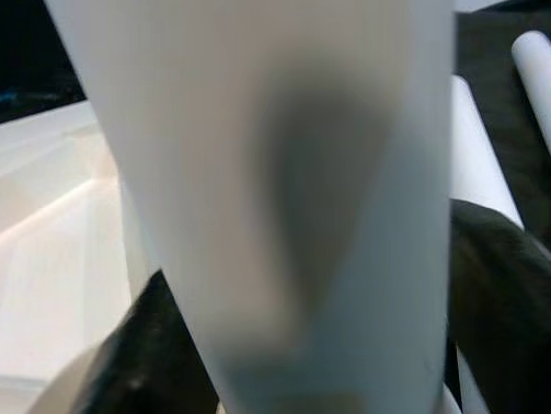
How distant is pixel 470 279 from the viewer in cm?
6.8

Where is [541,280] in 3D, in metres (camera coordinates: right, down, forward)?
(0.038, 0.010, 0.062)

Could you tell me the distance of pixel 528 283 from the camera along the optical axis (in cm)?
6.2

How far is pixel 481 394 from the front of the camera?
70mm

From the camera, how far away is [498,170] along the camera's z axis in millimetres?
248

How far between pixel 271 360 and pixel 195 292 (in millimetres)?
13

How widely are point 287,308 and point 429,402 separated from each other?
3.2 centimetres

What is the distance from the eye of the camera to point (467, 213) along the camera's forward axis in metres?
0.075

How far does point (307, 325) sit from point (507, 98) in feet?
1.172

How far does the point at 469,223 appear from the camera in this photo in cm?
7.2

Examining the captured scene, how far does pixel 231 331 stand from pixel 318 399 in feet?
0.050

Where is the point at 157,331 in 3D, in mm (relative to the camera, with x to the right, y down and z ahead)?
(-16, 17, 63)

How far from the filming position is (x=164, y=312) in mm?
65

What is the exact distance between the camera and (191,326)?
64 mm

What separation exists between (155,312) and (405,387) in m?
0.037

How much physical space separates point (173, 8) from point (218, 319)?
38 millimetres

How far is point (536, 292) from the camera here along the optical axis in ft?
0.201

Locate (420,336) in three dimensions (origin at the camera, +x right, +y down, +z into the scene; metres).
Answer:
(0.020, 0.018, 0.063)
